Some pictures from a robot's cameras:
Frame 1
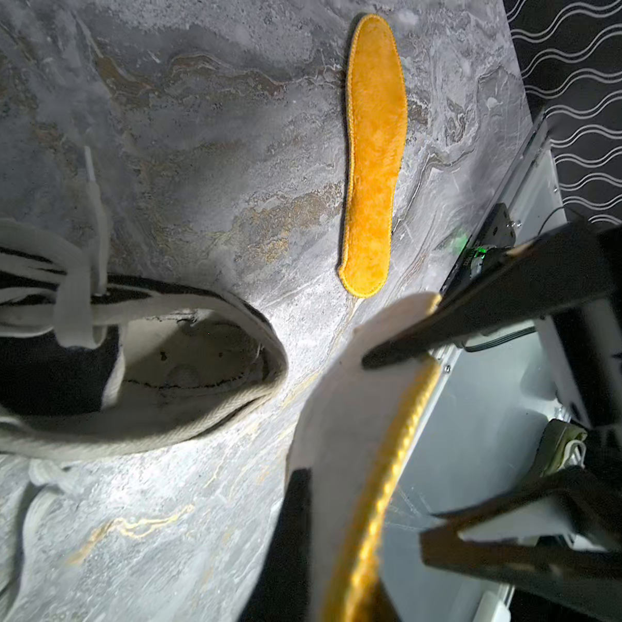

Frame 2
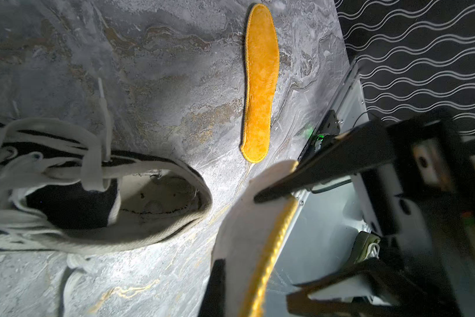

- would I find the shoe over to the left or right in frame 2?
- left
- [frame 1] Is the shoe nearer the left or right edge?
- left
